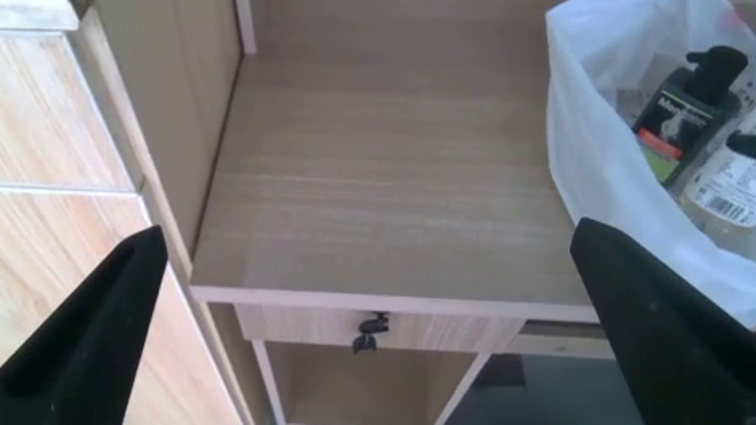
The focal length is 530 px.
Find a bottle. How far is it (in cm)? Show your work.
Location: (694, 103)
Endpoints: (663, 82), (716, 130)
Size in pixels = √((716 - 663)² + (130 - 82)²) = 72 px
True size ≈ 6.1 cm
Distance = focal length × true size / size in pixels = 530 × 6.1 / 72 = 44.9 cm
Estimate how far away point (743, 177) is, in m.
0.392
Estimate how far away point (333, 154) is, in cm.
53.8
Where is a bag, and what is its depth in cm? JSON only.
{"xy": [650, 15], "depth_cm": 51.9}
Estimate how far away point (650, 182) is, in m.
0.389
